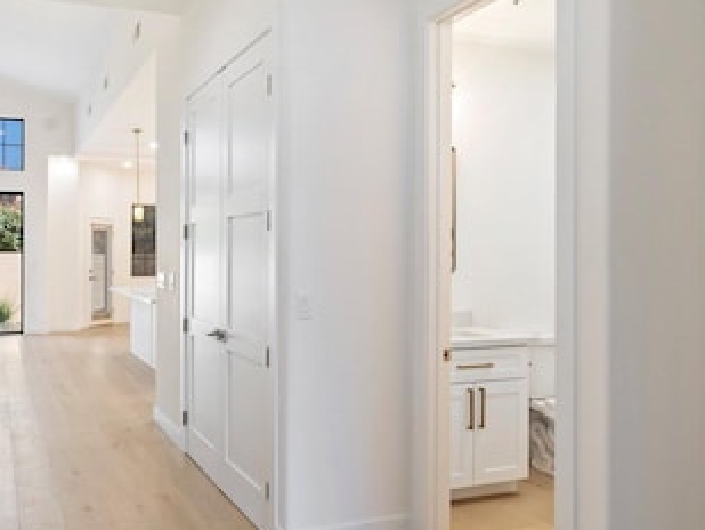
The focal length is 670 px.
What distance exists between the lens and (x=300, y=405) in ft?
9.64

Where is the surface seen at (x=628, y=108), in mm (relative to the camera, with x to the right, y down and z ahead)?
(846, -493, 2274)

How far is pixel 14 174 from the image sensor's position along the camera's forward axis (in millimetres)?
10498

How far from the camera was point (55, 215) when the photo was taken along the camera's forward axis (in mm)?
10761

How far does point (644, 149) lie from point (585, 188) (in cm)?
22

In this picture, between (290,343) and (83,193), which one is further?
(83,193)

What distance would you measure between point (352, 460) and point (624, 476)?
3.89 feet

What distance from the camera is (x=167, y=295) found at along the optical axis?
16.2ft

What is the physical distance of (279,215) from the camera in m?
2.95

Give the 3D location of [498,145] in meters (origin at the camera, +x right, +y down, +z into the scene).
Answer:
(0.94, -0.81, 4.72)

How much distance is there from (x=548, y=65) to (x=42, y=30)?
616 cm

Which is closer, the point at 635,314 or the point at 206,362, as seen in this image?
the point at 635,314

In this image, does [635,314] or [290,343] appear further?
[290,343]

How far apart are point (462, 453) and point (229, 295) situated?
59.0 inches

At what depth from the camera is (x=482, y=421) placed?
3753 mm

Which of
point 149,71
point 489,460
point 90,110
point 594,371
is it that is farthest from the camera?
point 90,110

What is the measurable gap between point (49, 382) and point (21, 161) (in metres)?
5.51

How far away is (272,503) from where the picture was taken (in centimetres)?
306

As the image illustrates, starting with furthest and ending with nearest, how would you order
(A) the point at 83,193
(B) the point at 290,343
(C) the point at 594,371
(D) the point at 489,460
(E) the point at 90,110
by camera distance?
(A) the point at 83,193 > (E) the point at 90,110 > (D) the point at 489,460 > (B) the point at 290,343 > (C) the point at 594,371

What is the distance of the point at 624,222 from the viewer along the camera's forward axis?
227 centimetres

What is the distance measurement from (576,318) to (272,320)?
4.26ft

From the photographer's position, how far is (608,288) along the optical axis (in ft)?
7.37

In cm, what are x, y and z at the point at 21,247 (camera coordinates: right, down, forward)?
(-556, -29, 1057)
